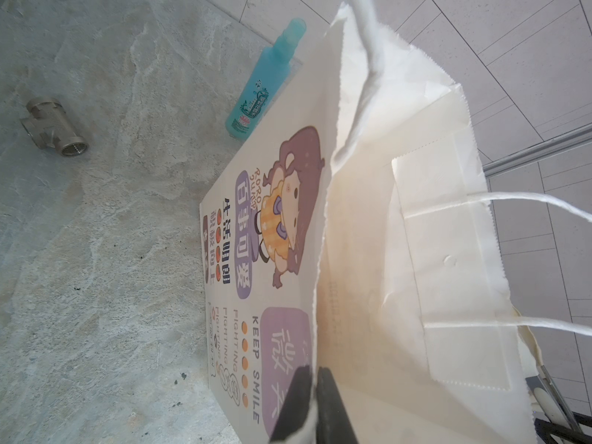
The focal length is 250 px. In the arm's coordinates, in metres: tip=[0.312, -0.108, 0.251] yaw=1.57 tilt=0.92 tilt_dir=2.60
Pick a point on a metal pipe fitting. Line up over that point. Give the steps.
Metal pipe fitting: at (49, 127)
Going straight down, the gripper lands at: (187, 334)
Error right in the picture ~ -0.147 m
Error up in the picture ~ 0.182 m
Picture right, in the arm's axes = (cos(yaw), sin(yaw)) = (cos(1.57), sin(1.57)) = (0.001, 1.000)
Picture up, in the arm's axes = (-sin(yaw), cos(yaw)) = (-1.000, 0.001)
Move = error right * picture right + error up * picture up = -0.147 * (0.001, 1.000) + 0.182 * (-1.000, 0.001) = (-0.182, -0.147) m
New position = tip + move = (0.312, -0.108) + (-0.182, -0.147) = (0.130, -0.255) m
Distance to move = sqrt((-0.182)**2 + (-0.147)**2) = 0.234 m
Already lined up (within 0.02 m)? 0.234 >= 0.02, so no
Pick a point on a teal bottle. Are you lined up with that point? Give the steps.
Teal bottle: at (271, 71)
Going straight down, the gripper lands at: (187, 334)
Error right in the picture ~ 0.027 m
Error up in the picture ~ 0.253 m
Picture right, in the arm's axes = (cos(yaw), sin(yaw)) = (cos(1.57), sin(1.57)) = (0.001, 1.000)
Picture up, in the arm's axes = (-sin(yaw), cos(yaw)) = (-1.000, 0.001)
Move = error right * picture right + error up * picture up = 0.027 * (0.001, 1.000) + 0.253 * (-1.000, 0.001) = (-0.253, 0.027) m
New position = tip + move = (0.312, -0.108) + (-0.253, 0.027) = (0.059, -0.081) m
Distance to move = sqrt((-0.253)**2 + 0.027**2) = 0.254 m
Lined up (within 0.02 m)? 0.254 >= 0.02, so no
